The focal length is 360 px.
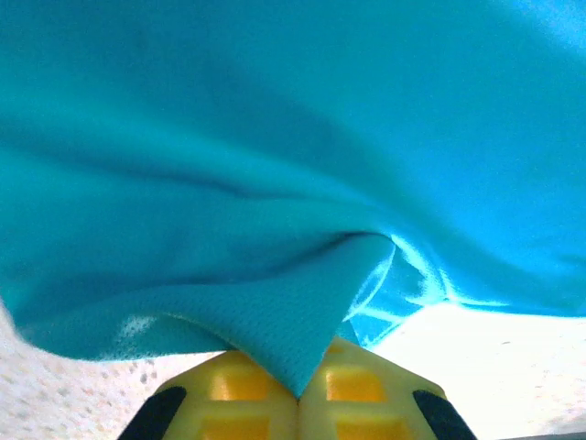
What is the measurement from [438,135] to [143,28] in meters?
0.119

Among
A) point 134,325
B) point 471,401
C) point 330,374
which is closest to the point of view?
point 330,374

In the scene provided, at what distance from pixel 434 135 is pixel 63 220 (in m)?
0.147

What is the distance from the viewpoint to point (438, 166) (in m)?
0.158

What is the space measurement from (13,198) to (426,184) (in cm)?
15.8

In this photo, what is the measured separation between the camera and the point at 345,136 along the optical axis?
14.0 centimetres

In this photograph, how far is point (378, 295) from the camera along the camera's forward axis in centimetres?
17.2

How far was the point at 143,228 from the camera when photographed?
127 mm

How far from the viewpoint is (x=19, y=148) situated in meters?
0.109

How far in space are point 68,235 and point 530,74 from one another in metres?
0.195

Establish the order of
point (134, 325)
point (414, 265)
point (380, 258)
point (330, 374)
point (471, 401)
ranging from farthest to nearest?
point (471, 401) → point (414, 265) → point (380, 258) → point (134, 325) → point (330, 374)

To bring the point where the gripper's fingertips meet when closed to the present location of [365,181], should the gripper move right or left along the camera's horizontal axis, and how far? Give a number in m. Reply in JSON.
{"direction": "right", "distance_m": 0.029}

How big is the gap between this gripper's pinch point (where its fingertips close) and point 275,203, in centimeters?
5.9

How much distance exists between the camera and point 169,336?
0.105m

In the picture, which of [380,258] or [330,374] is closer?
[330,374]

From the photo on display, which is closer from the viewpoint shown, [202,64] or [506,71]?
[202,64]

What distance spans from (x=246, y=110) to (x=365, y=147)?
0.164ft

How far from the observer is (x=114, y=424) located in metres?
0.166

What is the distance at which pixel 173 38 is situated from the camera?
0.110 m

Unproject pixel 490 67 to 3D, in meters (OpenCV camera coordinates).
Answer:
(0.082, -0.063, 0.146)

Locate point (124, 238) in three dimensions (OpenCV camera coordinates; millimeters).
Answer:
(-60, 7, 127)

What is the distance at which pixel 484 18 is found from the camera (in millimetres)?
136

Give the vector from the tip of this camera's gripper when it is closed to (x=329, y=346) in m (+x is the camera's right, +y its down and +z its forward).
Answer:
(0.007, -0.006, -0.014)

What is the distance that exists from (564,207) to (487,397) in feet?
0.487

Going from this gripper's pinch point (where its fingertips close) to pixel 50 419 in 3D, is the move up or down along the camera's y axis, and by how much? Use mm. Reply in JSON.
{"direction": "down", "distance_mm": 53}

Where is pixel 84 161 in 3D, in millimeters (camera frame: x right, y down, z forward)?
(-68, -19, 115)

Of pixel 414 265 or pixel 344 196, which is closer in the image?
pixel 344 196
